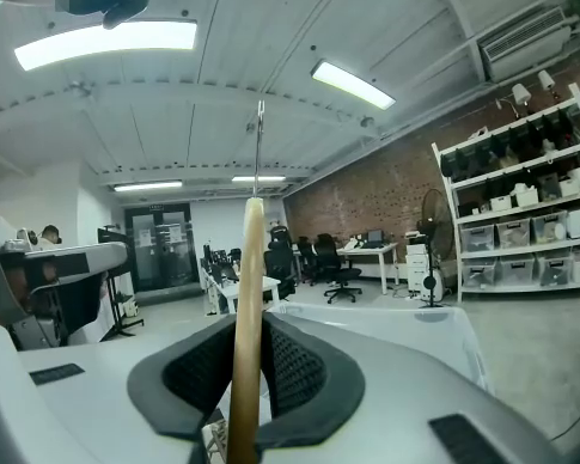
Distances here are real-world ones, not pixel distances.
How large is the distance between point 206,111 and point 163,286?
4.530 metres

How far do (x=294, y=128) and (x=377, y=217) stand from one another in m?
2.271

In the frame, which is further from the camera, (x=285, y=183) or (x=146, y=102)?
(x=285, y=183)

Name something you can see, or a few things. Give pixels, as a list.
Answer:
- metal hook (260, 135)

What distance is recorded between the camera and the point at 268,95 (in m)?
1.811

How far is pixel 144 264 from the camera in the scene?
3.868 meters

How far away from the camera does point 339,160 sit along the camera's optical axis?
13.297 feet

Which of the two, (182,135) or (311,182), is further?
(311,182)

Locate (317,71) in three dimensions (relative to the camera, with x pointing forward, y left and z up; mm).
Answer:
(1239, -296, 1342)

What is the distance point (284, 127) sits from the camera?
261.7 centimetres

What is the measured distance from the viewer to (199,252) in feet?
15.204

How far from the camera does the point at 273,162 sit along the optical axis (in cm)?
383.7

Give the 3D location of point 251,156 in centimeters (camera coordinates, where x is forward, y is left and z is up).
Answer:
(332.9, 71.8, 150.5)

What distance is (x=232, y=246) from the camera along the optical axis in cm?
513.1

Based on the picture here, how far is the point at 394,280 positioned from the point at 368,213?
54.46 inches

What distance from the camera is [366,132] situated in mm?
2837

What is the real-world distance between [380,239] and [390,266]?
0.609 meters

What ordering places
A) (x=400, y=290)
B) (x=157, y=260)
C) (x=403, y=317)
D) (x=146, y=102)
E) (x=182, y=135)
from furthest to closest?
(x=157, y=260)
(x=400, y=290)
(x=182, y=135)
(x=146, y=102)
(x=403, y=317)
